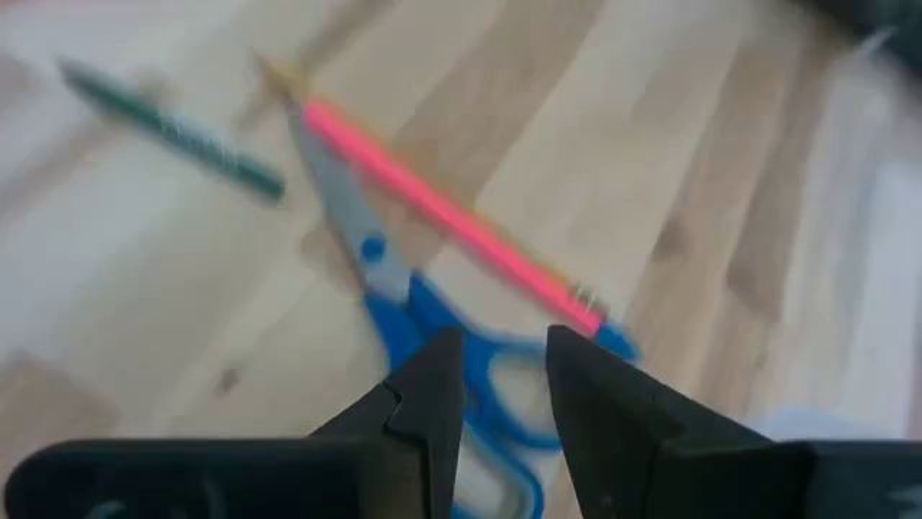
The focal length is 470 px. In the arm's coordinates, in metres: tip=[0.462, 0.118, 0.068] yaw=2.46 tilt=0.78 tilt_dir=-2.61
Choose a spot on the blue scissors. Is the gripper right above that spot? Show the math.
Blue scissors: at (411, 312)
Where the gripper would land: (420, 379)
Offset right in the image ≈ -0.007 m
Offset up in the image ≈ 0.024 m
Image right, in the arm's axes = (cos(yaw), sin(yaw)) = (cos(2.46), sin(2.46)) = (-0.777, 0.630)
Image up, in the arm's axes = (-sin(yaw), cos(yaw)) = (-0.630, -0.777)
Move = offset right * image right + offset up * image up = -0.007 * (-0.777, 0.630) + 0.024 * (-0.630, -0.777) = (-0.010, -0.023) m
New position = tip + move = (0.462, 0.118) + (-0.010, -0.023) = (0.452, 0.095) m
Distance to move = sqrt((-0.010)^2 + (-0.023)^2) = 0.025 m
Lined up (within 0.02 m)? 0.025 >= 0.02, so no
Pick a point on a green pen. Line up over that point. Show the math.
Green pen: at (110, 95)
Where the gripper would land: (420, 379)
Offset right in the image ≈ -0.125 m
Offset up in the image ≈ 0.098 m
Image right, in the arm's axes = (cos(yaw), sin(yaw)) = (cos(2.46), sin(2.46)) = (-0.777, 0.630)
Image up, in the arm's axes = (-sin(yaw), cos(yaw)) = (-0.630, -0.777)
Move = offset right * image right + offset up * image up = -0.125 * (-0.777, 0.630) + 0.098 * (-0.630, -0.777) = (0.035, -0.155) m
New position = tip + move = (0.462, 0.118) + (0.035, -0.155) = (0.497, -0.037) m
Distance to move = sqrt(0.035^2 + (-0.155)^2) = 0.159 m
Lined up before the move (within 0.02 m)? 0.159 >= 0.02, so no
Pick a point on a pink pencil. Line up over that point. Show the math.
Pink pencil: at (533, 278)
Where the gripper would land: (420, 379)
Offset right in the image ≈ 0.048 m
Offset up in the image ≈ 0.045 m
Image right, in the arm's axes = (cos(yaw), sin(yaw)) = (cos(2.46), sin(2.46)) = (-0.777, 0.630)
Image up, in the arm's axes = (-sin(yaw), cos(yaw)) = (-0.630, -0.777)
Move = offset right * image right + offset up * image up = 0.048 * (-0.777, 0.630) + 0.045 * (-0.630, -0.777) = (-0.066, -0.005) m
New position = tip + move = (0.462, 0.118) + (-0.066, -0.005) = (0.396, 0.113) m
Distance to move = sqrt((-0.066)^2 + (-0.005)^2) = 0.066 m
Lined up before the move (within 0.02 m)? 0.066 >= 0.02, so no
